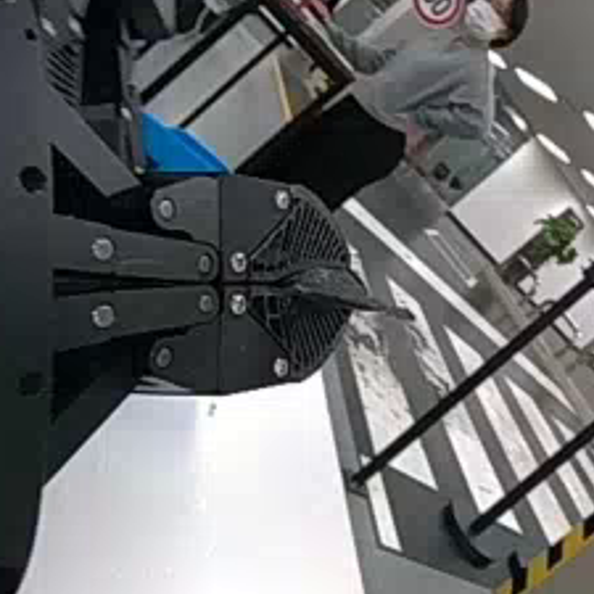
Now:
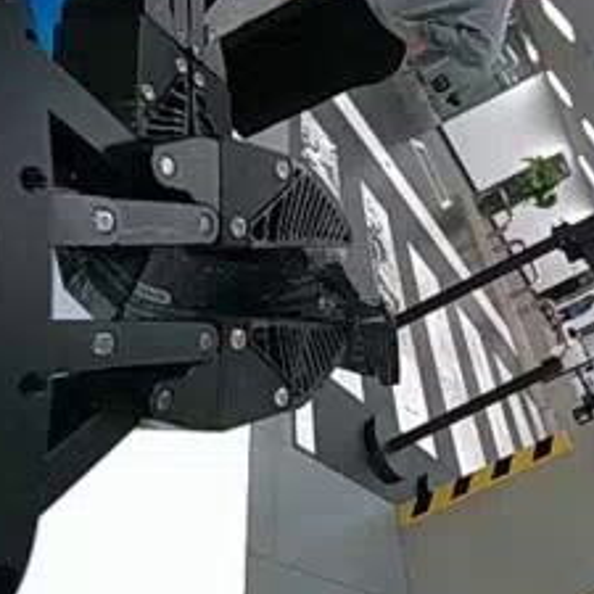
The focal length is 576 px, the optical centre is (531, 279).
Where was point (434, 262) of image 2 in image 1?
[472, 339]
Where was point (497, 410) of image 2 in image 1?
[569, 470]
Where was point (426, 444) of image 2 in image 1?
[507, 520]
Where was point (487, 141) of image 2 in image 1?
[496, 214]
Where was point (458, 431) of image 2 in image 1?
[535, 500]
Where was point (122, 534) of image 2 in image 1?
out of view
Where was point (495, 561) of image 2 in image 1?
out of view
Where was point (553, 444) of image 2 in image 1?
out of view
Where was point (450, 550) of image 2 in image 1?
out of view
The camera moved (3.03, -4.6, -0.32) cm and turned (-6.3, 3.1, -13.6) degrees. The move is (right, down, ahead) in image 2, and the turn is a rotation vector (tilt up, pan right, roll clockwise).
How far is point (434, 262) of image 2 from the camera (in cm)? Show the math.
Same point in image 1: (472, 339)
Lens distortion: small
Without the rotation = (472, 339) rotated by (6.3, -3.1, 13.6) degrees = (436, 257)
Parallax in y = 257 - 262 = -5 px, too small to triangulate
Estimated depth ≈ 555.4 cm
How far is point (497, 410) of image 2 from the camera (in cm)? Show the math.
Same point in image 1: (569, 470)
Lens distortion: small
Without the rotation = (569, 470) rotated by (6.3, -3.1, 13.6) degrees = (500, 402)
Parallax in y = 402 - 410 = -8 px, too small to triangulate
Estimated depth ≈ 502.9 cm
